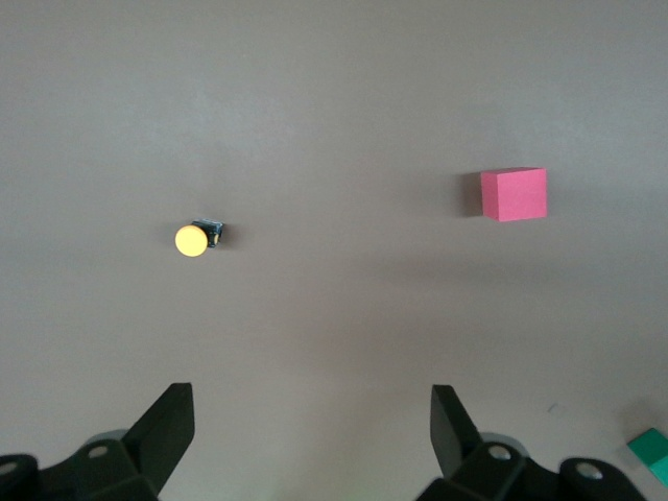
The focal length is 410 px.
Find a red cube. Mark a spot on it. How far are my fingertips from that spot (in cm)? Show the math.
Where the fingertips would meet: at (311, 407), depth ~ 16.4 cm
Red cube: at (514, 192), depth ~ 48.9 cm
Ahead = object depth - fingertip depth = 48.9 - 16.4 = 32.5 cm
Right of the fingertips ~ 22.5 cm
Down from the fingertips ~ -13.8 cm
Straight-line distance = sqrt(ahead**2 + right**2 + down**2) = sqrt(32.5**2 + 22.5**2 + (-13.8)**2) = 41.9 cm
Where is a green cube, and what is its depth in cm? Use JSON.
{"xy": [650, 446], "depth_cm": 62.1}
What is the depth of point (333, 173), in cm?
54.6
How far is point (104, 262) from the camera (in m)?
0.58
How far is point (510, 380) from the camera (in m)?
0.62
